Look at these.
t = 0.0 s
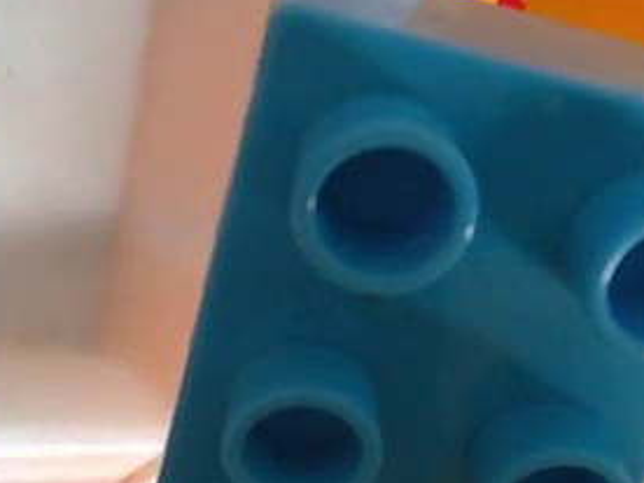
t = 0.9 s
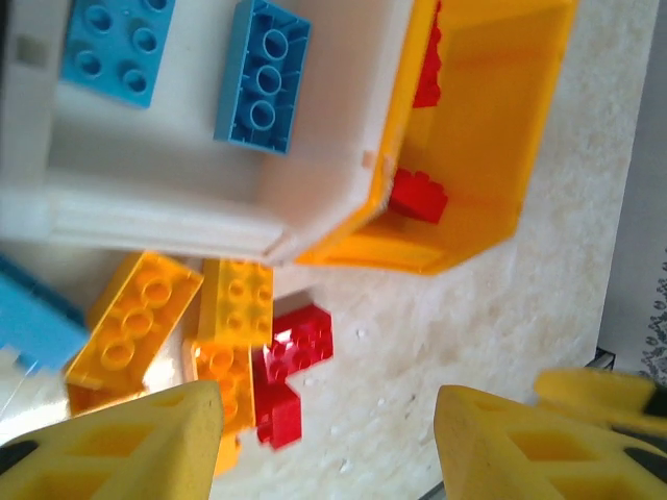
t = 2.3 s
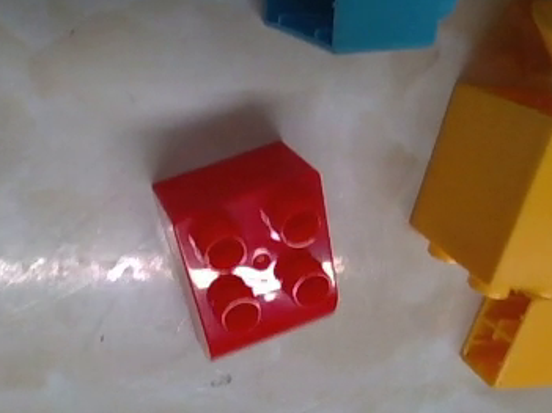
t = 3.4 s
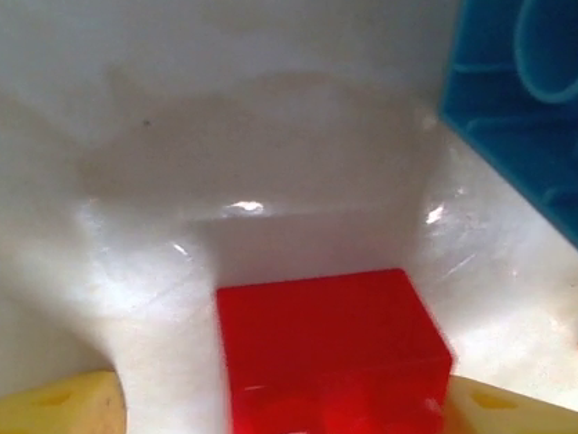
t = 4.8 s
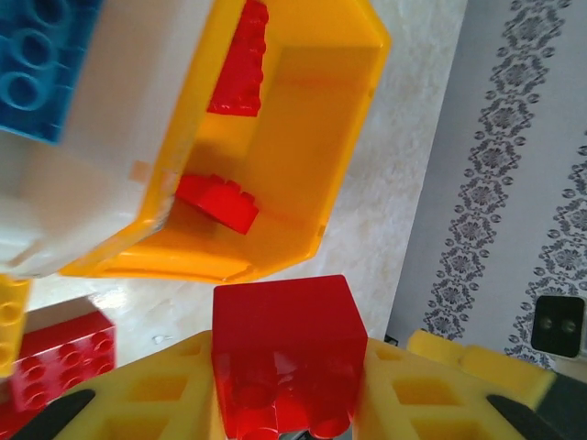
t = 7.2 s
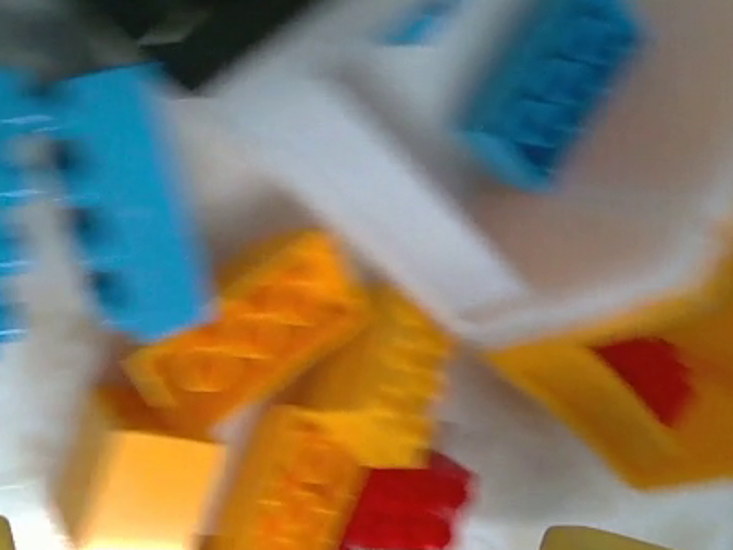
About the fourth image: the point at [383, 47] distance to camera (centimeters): 6.8
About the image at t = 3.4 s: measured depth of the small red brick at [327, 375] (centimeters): 7.2
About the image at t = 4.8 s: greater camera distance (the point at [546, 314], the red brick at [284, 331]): point at [546, 314]
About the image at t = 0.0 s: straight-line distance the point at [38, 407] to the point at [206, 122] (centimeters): 6.5
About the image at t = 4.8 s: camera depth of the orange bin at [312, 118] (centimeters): 22.8
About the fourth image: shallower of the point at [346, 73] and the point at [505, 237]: point at [346, 73]
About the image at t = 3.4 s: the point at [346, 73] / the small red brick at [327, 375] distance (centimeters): 3.9
